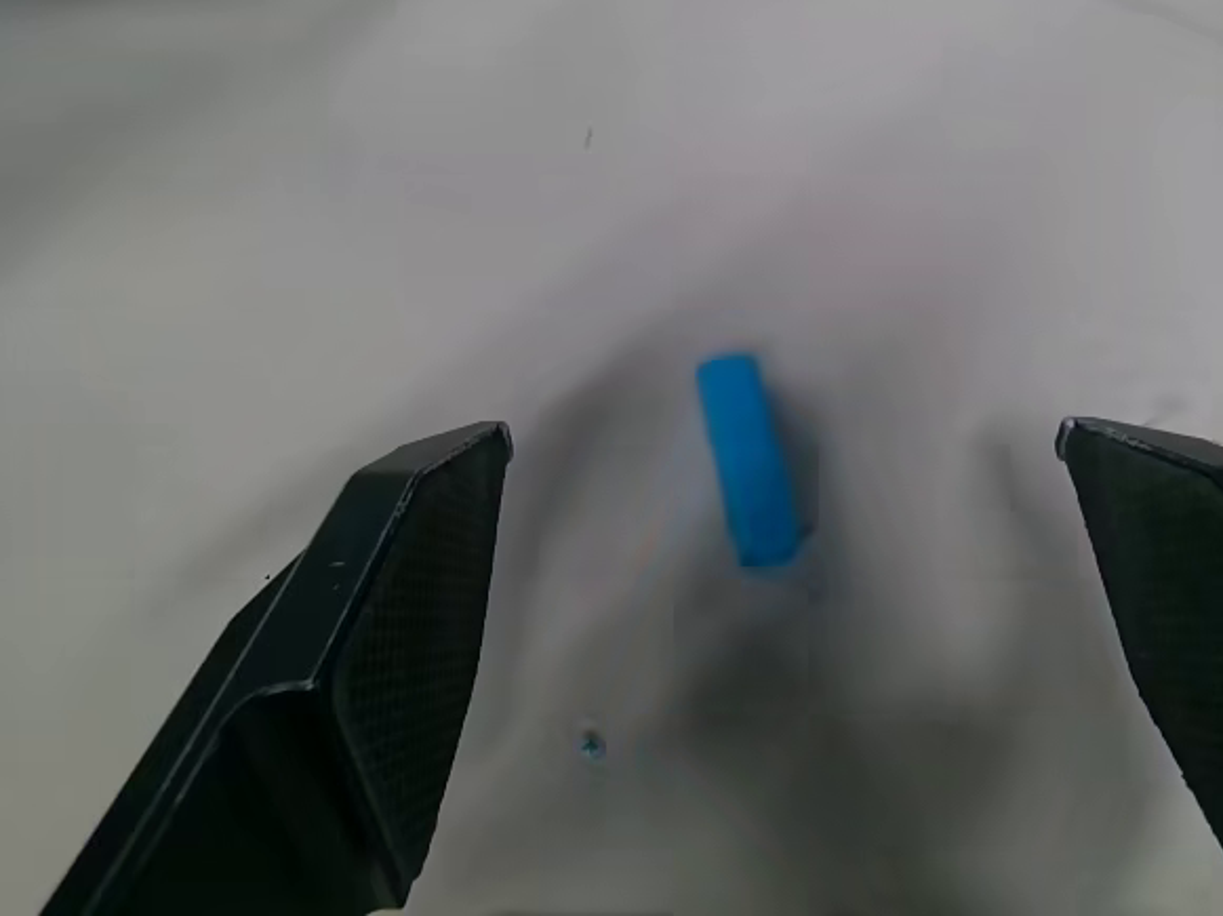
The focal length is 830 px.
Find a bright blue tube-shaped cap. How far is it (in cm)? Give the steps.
Position in the image: (754, 489)
Edges: (717, 467), (783, 453)
Apparent size = √((783 - 717)² + (467 - 453)²) = 67 px
Physical size ≈ 1.1 cm
Depth = focal length · physical size / apparent size = 830 · 1.1 / 67 = 13.6 cm
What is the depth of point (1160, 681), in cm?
8.2
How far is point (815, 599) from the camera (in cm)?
11.8
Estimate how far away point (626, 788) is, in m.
0.101
